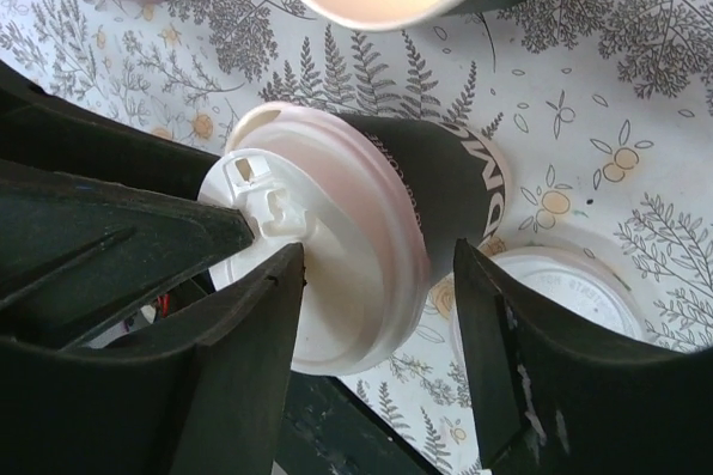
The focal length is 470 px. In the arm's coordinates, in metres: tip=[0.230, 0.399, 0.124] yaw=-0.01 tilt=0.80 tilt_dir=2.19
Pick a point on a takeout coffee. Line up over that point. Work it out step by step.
Takeout coffee: at (335, 225)
Where the gripper would land: (378, 254)
Gap right in the image ≈ -0.006 m
Gap up in the image ≈ 0.012 m
Image right, in the arm's axes = (cos(yaw), sin(yaw)) = (cos(-0.01), sin(-0.01)) = (1.000, -0.010)
Image up, in the arm's axes = (-sin(yaw), cos(yaw)) = (0.010, 1.000)
Move = gap right × image right + gap up × image up = -0.006 × (1.000, -0.010) + 0.012 × (0.010, 1.000) = (-0.006, 0.012) m
New position = tip + move = (0.230, 0.399) + (-0.006, 0.012) = (0.224, 0.411) m
Length of the move = √((-0.006)² + 0.012²) = 0.013 m
Lined up to begin with (within 0.02 m)? 0.013 < 0.02, so yes
